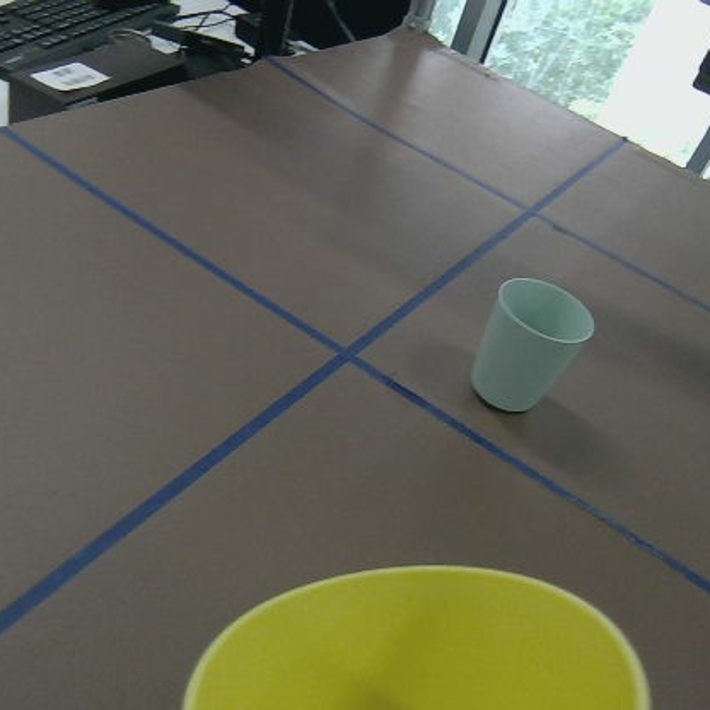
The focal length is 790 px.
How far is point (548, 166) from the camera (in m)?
1.03
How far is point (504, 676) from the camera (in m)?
0.17
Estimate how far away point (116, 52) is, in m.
1.00
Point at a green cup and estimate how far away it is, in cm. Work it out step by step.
Position in the image: (550, 316)
Edge pixels: (512, 409), (555, 285)
Span in pixels = sqrt((555 - 512)^2 + (409 - 285)^2) = 131 px
Real span: about 10.4 cm
Distance = focal length * real span / span in pixels = 790 * 10.4 / 131 = 62.7 cm
